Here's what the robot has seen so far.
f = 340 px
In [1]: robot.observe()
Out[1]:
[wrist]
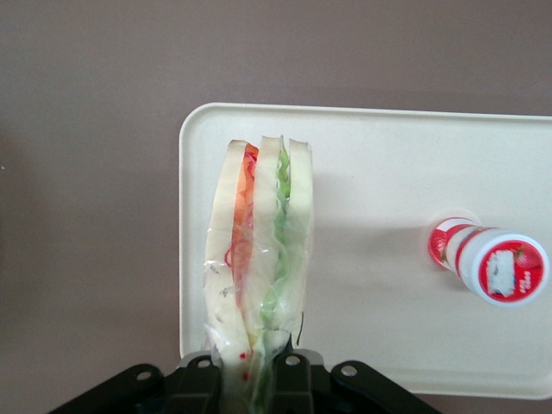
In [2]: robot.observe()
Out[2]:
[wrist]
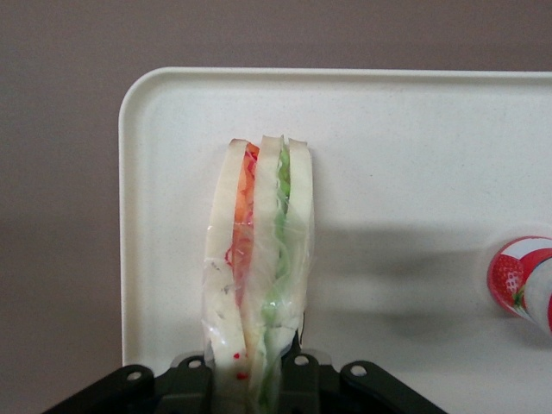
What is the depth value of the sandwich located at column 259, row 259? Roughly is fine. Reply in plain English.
13 cm or so.
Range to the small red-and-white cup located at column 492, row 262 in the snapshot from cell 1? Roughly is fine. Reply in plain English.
Somewhere near 23 cm.
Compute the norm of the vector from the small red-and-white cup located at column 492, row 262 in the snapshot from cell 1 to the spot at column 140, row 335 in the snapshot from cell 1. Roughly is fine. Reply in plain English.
Just about 32 cm.
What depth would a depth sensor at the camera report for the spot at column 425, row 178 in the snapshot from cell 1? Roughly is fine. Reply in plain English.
Roughly 30 cm.
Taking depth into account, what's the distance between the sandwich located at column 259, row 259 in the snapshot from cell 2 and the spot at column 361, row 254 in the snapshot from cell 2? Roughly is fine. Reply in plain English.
Roughly 10 cm.
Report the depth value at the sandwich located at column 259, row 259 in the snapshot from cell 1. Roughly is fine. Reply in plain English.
It's about 13 cm away.
